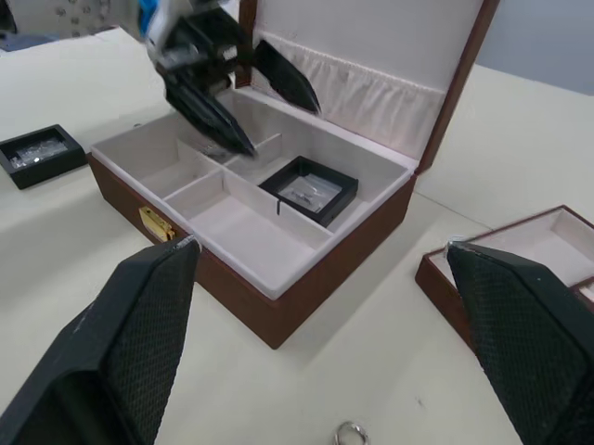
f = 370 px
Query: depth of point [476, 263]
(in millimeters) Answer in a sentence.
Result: I'd say 89 millimeters.
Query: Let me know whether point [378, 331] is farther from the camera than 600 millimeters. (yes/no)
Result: No
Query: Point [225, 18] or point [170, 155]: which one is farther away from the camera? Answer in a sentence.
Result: Point [170, 155] is farther.
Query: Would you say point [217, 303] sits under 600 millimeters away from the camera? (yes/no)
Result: Yes
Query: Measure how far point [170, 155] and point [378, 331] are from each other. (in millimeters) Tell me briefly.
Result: approx 248 millimeters
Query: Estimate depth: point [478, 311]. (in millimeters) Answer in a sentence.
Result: I'd estimate 89 millimeters.
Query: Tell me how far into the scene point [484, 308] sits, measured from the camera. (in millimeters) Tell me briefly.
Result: About 86 millimeters.
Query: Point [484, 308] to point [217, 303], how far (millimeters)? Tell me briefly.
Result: 205 millimeters
